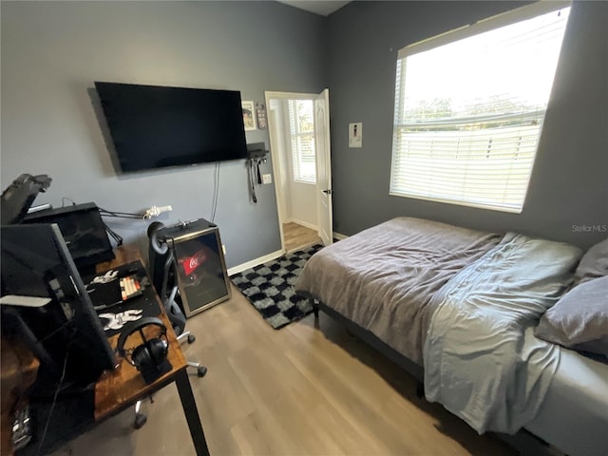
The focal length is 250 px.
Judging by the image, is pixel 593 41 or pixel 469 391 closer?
pixel 469 391

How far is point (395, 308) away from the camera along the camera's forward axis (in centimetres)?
148

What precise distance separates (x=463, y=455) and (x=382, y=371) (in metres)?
0.57

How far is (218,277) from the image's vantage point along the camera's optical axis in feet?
8.52

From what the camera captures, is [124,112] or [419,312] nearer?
[419,312]

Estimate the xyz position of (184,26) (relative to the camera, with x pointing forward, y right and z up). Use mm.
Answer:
(2248, -1075, 1820)

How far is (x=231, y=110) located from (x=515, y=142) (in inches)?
102

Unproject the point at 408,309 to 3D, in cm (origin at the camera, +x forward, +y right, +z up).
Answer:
(143, 60, -47)

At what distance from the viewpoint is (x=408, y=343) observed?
141 centimetres

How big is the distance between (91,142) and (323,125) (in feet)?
7.73

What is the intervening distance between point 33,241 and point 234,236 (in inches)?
92.9

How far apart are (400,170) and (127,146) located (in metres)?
2.76

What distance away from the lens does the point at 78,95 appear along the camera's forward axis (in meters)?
1.94

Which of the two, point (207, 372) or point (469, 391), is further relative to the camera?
point (207, 372)

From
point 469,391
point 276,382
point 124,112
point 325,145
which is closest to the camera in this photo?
point 469,391

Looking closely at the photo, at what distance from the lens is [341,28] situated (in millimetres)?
3008

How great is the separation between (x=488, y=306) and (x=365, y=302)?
0.66m

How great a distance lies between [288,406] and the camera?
5.16ft

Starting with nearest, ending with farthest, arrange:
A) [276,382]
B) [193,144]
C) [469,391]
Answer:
[469,391] → [276,382] → [193,144]

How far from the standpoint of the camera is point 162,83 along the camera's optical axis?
7.41ft

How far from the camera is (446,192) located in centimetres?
259

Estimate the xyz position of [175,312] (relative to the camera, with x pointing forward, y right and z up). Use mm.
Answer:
(1675, -865, -565)

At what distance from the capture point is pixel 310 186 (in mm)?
4309
